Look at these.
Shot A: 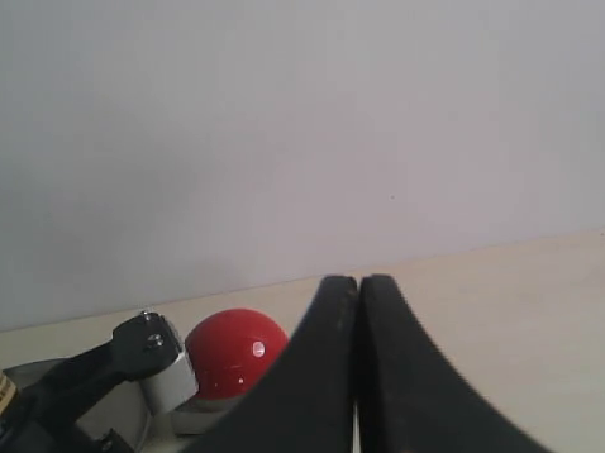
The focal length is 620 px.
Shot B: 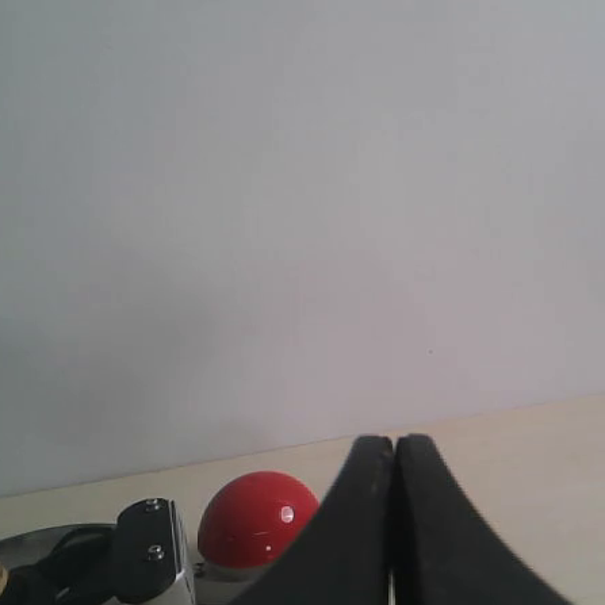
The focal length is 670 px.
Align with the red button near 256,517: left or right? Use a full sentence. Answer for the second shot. The red button near 256,517 lies to the gripper's left.
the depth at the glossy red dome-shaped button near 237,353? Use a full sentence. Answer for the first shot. The camera is separated from the glossy red dome-shaped button near 237,353 by 18.6 inches.
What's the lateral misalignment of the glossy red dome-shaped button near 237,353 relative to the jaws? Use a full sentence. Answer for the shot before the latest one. Taken left-right from the claw, the glossy red dome-shaped button near 237,353 is located 3.3 inches to the left.
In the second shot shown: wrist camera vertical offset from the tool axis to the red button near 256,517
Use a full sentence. In the tool frame, the up-or-down offset from the tool line to the red button near 256,517 is 9.3 inches down.
